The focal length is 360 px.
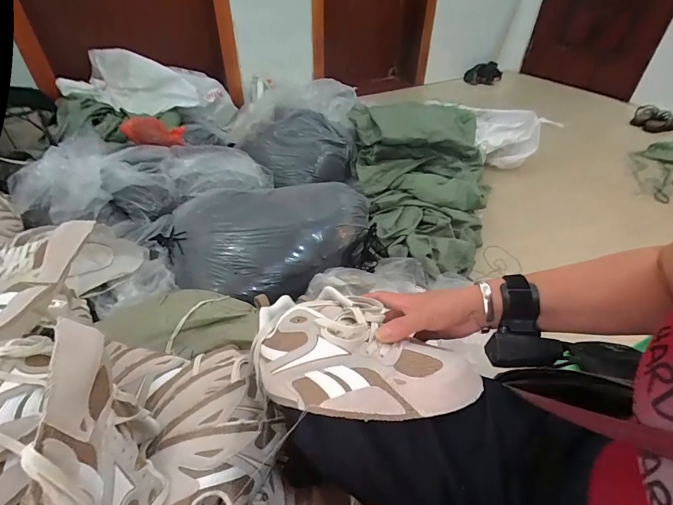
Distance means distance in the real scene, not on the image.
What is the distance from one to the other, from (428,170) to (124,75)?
1.370m

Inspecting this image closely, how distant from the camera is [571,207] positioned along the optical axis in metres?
1.515

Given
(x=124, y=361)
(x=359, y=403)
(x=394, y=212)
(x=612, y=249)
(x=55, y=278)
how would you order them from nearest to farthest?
(x=359, y=403) → (x=55, y=278) → (x=124, y=361) → (x=394, y=212) → (x=612, y=249)

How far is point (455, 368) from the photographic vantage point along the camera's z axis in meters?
0.351

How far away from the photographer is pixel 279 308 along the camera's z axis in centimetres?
45.5

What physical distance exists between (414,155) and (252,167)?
0.645 meters

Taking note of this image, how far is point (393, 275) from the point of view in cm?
103.7

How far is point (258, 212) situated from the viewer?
102.4cm

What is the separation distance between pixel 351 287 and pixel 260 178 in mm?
548

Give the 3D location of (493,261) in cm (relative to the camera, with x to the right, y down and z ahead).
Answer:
(51.0, 2.9, 115.1)

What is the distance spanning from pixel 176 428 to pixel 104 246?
0.646 meters

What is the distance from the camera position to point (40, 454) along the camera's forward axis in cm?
25.7

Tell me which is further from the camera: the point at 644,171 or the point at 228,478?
the point at 644,171

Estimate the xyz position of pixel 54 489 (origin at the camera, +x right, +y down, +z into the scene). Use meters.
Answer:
(-0.207, 0.174, 0.260)

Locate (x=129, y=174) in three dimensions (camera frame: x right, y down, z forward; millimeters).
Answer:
(-608, -230, 1042)

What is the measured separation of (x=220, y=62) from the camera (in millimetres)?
1744

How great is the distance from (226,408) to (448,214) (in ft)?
3.283

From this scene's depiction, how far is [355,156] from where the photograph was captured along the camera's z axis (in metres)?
1.378

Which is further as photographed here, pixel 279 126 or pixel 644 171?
pixel 644 171

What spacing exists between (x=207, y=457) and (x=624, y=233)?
1.718 m

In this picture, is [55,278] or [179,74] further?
[179,74]

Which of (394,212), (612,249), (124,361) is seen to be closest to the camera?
(124,361)

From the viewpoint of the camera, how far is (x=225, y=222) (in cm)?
99.4
